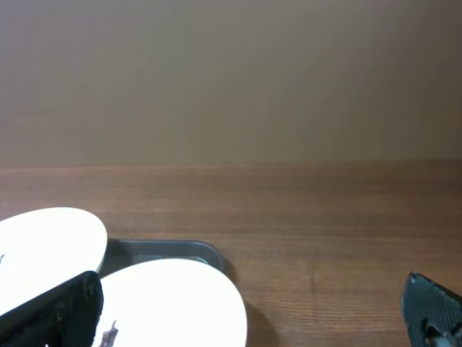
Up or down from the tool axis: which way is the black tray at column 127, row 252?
down
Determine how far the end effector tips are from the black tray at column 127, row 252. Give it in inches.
13.2 in
